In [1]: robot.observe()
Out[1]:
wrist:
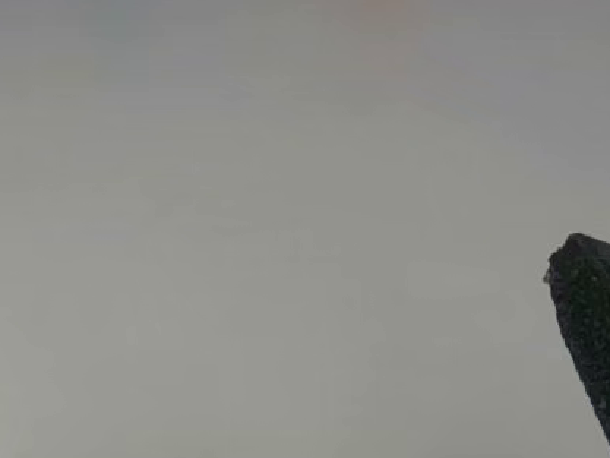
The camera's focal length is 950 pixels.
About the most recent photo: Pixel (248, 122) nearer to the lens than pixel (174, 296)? no
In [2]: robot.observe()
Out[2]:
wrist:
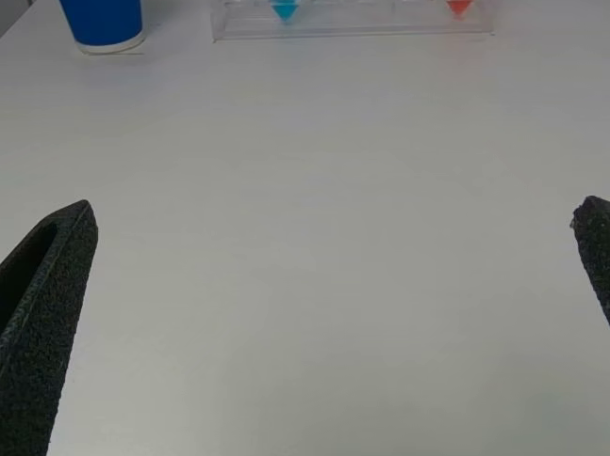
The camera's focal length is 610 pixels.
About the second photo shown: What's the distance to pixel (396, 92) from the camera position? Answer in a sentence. The estimated depth of pixel (396, 92) from the camera is 45.2 cm.
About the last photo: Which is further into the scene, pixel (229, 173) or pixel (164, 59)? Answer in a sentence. Looking at pixel (229, 173) and pixel (164, 59), the one further back is pixel (164, 59).
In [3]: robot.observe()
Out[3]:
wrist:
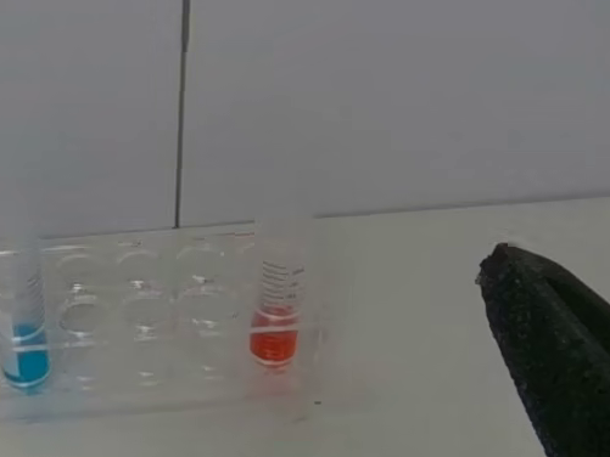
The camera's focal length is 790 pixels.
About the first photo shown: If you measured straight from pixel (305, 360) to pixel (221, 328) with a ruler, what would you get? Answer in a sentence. The distance from pixel (305, 360) to pixel (221, 328) is 3.0 cm.
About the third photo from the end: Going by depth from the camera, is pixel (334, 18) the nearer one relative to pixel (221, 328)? no
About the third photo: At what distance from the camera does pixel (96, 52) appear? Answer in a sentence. Looking through the camera, pixel (96, 52) is about 49.0 cm away.
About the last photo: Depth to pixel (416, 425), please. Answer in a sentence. The photo places pixel (416, 425) at a depth of 50.4 cm.
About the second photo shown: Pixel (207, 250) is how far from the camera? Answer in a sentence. The scene depth at pixel (207, 250) is 32.7 cm.
